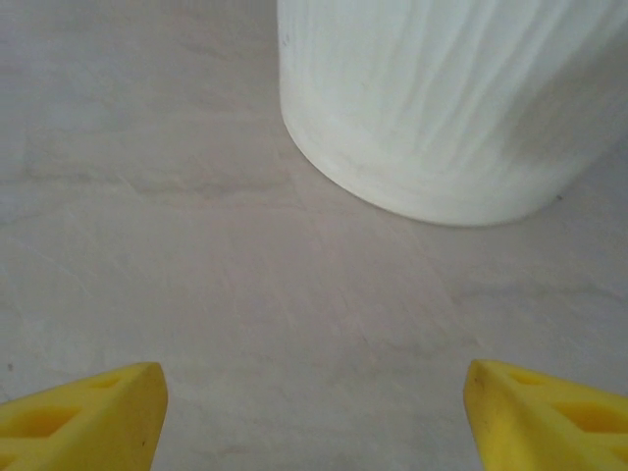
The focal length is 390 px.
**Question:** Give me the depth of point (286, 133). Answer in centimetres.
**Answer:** 26.5

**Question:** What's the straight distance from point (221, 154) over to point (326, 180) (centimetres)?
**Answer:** 6.9

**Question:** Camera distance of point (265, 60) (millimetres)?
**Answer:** 315

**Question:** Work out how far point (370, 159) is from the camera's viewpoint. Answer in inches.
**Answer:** 8.3

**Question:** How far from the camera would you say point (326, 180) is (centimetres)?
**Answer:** 24.4

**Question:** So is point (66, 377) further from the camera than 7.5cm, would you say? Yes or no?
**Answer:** yes

